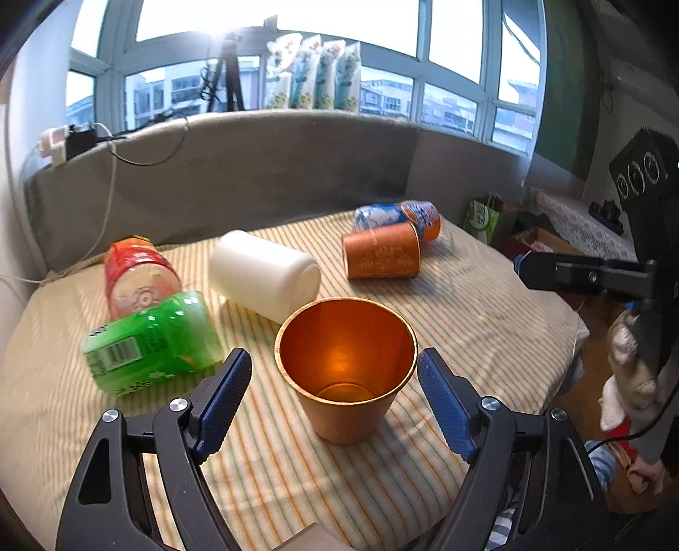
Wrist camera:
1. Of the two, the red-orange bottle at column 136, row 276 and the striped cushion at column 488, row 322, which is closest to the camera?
The red-orange bottle.
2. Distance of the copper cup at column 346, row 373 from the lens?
17.4 centimeters.
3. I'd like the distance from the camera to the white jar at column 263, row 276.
21.3 centimeters.
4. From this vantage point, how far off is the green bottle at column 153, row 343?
15.2 centimeters.
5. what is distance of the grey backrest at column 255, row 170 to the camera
40.6 centimeters.
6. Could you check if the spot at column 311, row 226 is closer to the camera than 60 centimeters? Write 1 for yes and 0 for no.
1
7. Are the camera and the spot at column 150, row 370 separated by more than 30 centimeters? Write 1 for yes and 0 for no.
0
